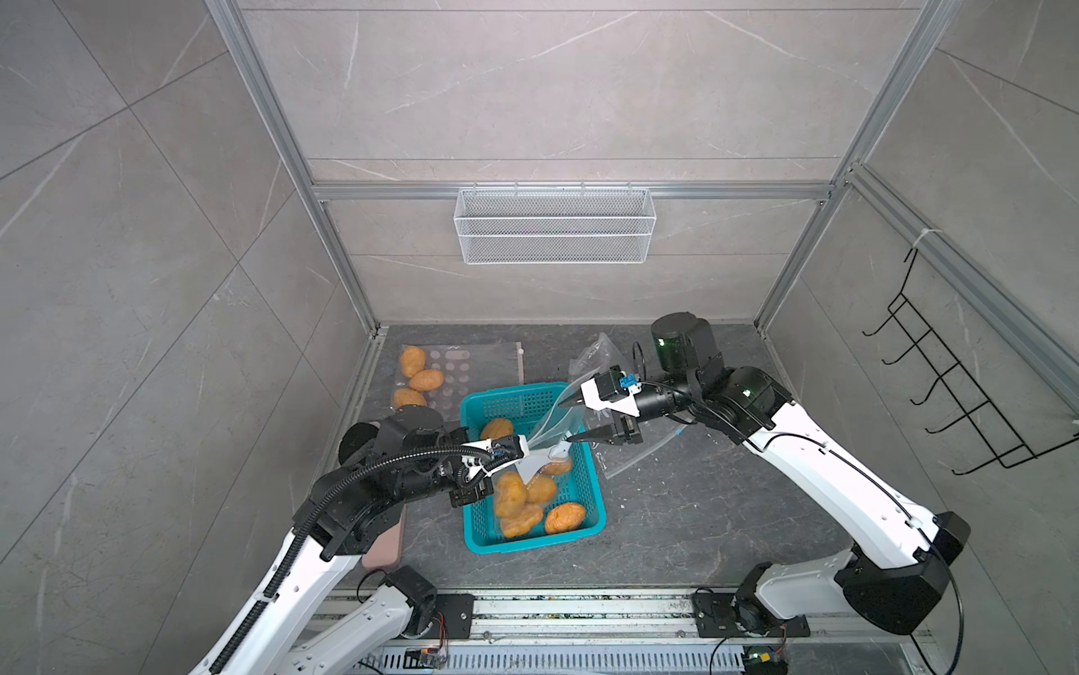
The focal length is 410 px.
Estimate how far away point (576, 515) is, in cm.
81.3
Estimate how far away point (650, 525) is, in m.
0.861
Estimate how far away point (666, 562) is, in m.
0.816
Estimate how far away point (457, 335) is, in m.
1.214
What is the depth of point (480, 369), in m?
1.134
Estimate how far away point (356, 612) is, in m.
0.583
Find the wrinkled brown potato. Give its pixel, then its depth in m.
(413, 358), 1.085 m
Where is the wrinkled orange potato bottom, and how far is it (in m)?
(566, 517), 0.809 m
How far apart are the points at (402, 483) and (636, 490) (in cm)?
59.3
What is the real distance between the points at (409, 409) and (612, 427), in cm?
25.2
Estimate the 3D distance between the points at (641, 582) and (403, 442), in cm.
59.1
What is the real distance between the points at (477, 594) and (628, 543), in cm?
31.4
